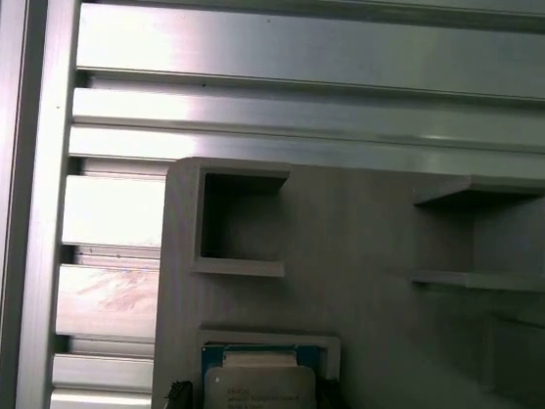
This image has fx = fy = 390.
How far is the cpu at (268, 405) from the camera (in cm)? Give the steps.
True size ≈ 4.2 cm
Edge pixels: (203, 405), (316, 405)
Apparent size = 316 - 203 = 113 px
Distance from the camera = focal length × true size / apparent size = 390 × 4.2 / 113 = 14.5 cm
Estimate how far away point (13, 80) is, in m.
0.17
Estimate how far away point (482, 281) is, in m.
0.13
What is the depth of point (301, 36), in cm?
17.5
